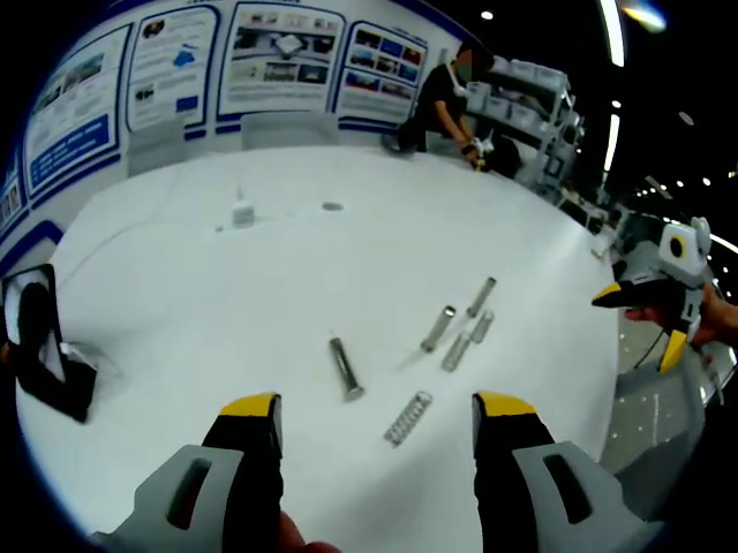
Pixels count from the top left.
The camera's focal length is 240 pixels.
Query: Range to the spot at column 416, row 96, in millimeters? Roughly is fine.
Result: about 2069 millimeters
Query: Tell me the depth offset from the spot at column 483, row 341 to the spot at column 536, row 142. Report lengths in millimeters. Roughly is fine.
Result: about 1381 millimeters
Query: Please report how much more distance separates the camera from the spot at column 324, row 336 than from the spot at column 436, row 468. Report lengths in millimeters. Roughly is fine.
Result: about 81 millimeters
